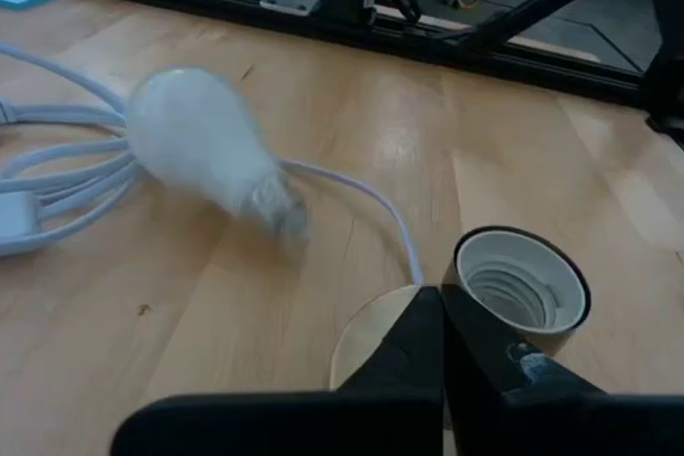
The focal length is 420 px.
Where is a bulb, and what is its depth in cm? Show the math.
Position in the image: (196, 145)
Edges: (129, 102), (284, 172)
Span in the image = √((284 − 129)² + (172 − 102)²) = 170 px
Actual span ≈ 7.6 cm
Distance = focal length × actual span ÷ span in the image = 420 × 7.6 ÷ 170 = 18.8 cm
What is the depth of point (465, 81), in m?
0.434
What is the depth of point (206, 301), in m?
0.184
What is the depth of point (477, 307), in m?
0.089
